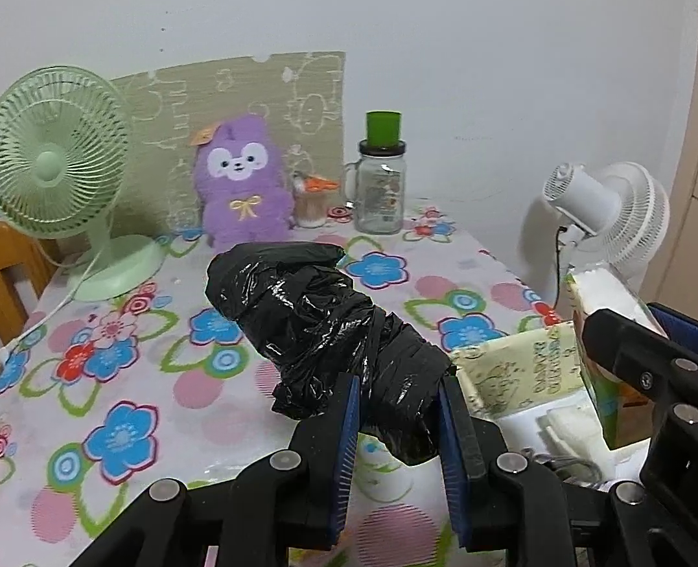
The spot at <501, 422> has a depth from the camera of 29.9 centimetres.
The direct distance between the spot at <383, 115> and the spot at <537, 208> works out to 52.0 centimetres.
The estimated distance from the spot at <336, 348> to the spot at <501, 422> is 23.0 centimetres.
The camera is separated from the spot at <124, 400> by 34.4 centimetres.
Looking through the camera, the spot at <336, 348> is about 13.1 centimetres away.
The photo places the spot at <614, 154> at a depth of 83.4 centimetres.
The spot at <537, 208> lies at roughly 86.6 centimetres from the camera.
